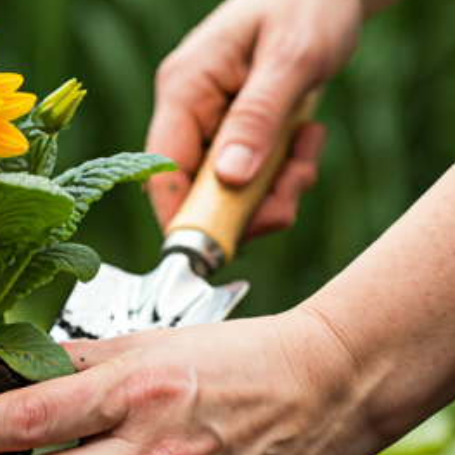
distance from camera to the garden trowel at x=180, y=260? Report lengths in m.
0.653
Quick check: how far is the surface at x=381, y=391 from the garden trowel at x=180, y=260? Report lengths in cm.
13.0
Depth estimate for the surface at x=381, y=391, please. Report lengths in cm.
55.1
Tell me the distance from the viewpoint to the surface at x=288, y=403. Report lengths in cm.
54.3
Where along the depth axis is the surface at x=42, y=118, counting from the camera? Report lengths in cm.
54.6
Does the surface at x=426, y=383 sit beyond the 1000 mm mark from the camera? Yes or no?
no
